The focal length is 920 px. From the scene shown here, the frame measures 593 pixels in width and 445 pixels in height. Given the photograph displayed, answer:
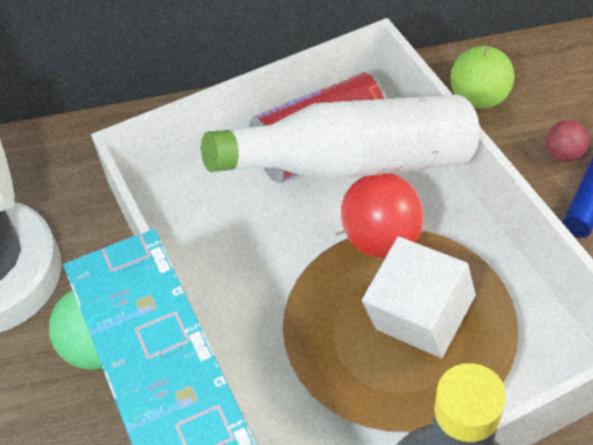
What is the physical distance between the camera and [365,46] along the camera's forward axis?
0.883m

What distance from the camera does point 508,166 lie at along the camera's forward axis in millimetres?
764

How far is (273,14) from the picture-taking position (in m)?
1.067

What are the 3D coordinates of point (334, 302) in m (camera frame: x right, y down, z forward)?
(0.032, 0.068, 0.771)

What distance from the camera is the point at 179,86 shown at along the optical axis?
112.7cm

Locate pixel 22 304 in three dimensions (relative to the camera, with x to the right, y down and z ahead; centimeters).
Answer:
(-23.0, 6.8, 77.0)

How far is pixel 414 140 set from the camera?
727 millimetres

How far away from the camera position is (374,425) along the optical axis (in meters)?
0.689

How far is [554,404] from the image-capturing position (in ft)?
2.126

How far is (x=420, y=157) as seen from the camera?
738 millimetres

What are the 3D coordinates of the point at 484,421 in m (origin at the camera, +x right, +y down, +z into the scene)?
(0.081, 0.086, 0.392)

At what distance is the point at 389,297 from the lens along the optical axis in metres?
0.701
